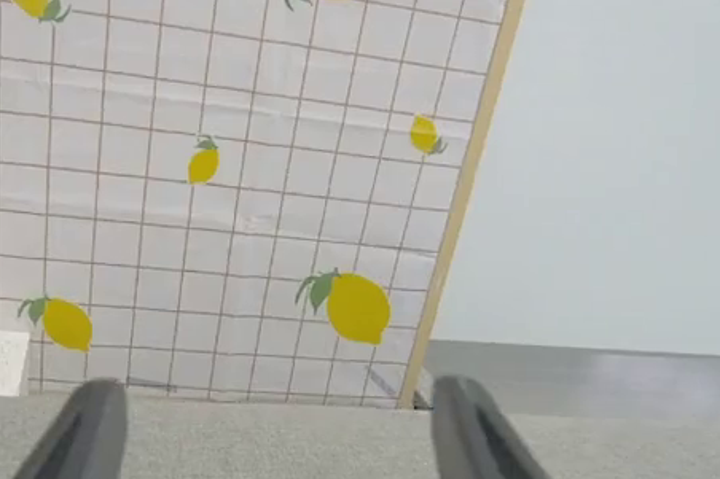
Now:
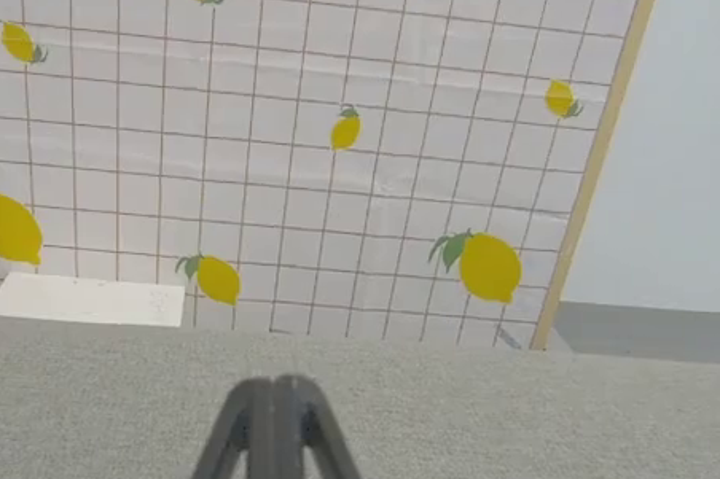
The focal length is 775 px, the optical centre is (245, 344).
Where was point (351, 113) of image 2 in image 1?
[209, 145]
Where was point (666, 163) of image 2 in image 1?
[526, 201]
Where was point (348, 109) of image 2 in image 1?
[205, 140]
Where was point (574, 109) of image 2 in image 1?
[438, 145]
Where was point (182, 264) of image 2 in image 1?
[25, 308]
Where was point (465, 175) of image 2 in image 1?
[330, 213]
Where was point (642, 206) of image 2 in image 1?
[505, 243]
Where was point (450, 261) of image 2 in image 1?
[317, 302]
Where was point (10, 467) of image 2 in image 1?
out of view
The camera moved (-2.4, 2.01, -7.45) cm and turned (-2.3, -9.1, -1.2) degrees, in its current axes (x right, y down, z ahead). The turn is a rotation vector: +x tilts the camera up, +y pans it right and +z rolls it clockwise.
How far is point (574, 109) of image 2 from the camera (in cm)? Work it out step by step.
Match in image 1: (438, 145)
Lens distortion: small
With the camera's turn undone = (438, 145) rotated by (2.3, 9.1, 1.2) degrees = (583, 105)
Shift in x = 583 − 574 = 9 px, too small to triangulate
Estimated depth ≈ 86.2 cm
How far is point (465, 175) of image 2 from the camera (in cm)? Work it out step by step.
Match in image 1: (330, 213)
Lens distortion: small
With the camera's turn undone = (330, 213) rotated by (2.3, 9.1, 1.2) degrees = (462, 179)
Shift in y = 179 − 175 = 4 px, too small to triangulate
Estimated depth ≈ 89.9 cm
